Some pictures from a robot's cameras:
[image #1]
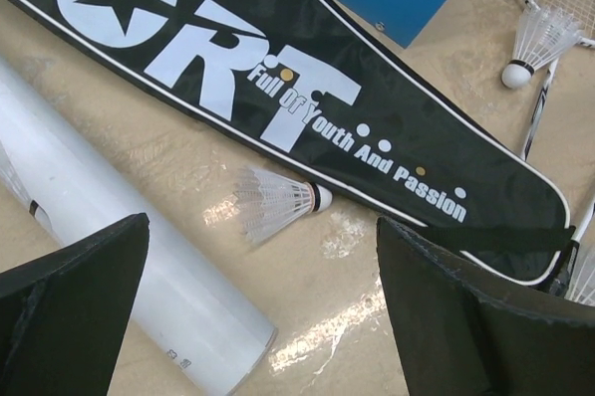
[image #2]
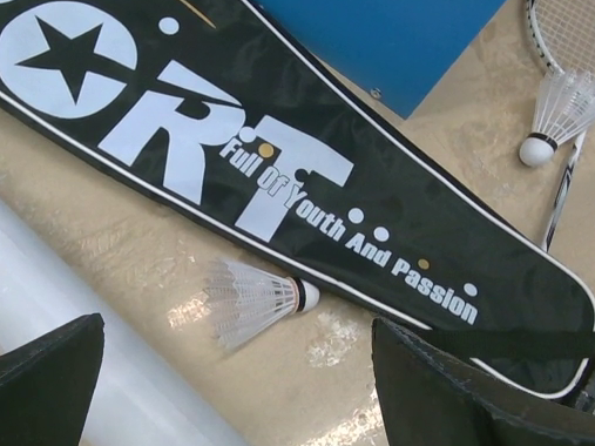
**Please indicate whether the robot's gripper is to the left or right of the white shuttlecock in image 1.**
left

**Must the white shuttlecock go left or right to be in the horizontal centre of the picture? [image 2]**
left

